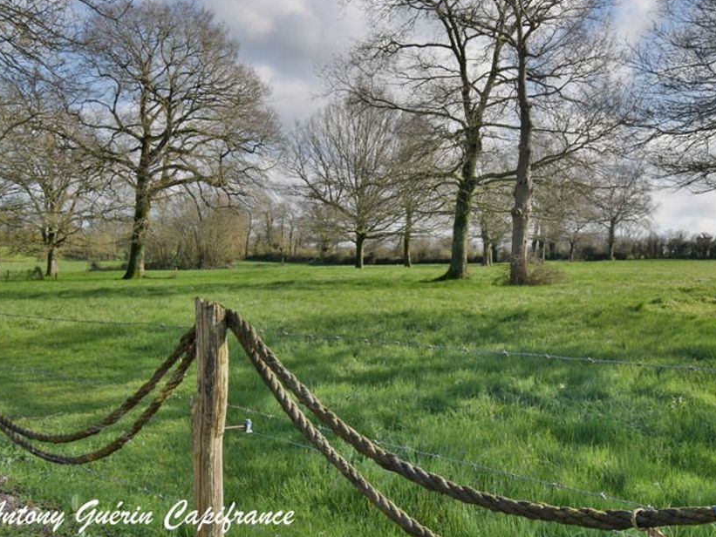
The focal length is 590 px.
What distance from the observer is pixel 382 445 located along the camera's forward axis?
491 cm

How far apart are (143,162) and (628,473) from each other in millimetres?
23387

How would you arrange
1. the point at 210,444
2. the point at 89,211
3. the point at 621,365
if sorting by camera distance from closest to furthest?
the point at 210,444, the point at 621,365, the point at 89,211

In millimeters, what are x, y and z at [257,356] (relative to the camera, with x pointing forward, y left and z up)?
(2724, 455, -399)

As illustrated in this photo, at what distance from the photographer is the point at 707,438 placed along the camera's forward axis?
4.74 metres

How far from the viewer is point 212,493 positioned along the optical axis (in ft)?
9.13

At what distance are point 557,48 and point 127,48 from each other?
1323 centimetres

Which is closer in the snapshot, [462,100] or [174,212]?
[462,100]

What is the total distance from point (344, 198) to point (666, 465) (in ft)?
75.1

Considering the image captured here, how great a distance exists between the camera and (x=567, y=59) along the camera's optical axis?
1640cm

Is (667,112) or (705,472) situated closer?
(705,472)

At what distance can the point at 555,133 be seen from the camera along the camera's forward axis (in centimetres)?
1762

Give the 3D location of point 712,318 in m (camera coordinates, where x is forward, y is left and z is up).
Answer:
(9.78, -5.96, -0.84)

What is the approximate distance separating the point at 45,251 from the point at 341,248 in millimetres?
14235

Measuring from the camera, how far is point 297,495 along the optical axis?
3.96 metres

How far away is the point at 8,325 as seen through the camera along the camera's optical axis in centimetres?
1289

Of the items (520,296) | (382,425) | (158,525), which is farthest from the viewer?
(520,296)

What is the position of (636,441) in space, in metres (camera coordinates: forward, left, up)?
(4.69, -2.23, -1.39)

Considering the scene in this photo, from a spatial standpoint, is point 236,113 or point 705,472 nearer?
point 705,472

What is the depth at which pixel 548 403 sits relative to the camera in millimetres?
5734

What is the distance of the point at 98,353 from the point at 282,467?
21.6 ft

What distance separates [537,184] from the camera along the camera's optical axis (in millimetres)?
18495

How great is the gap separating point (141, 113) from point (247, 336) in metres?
23.8
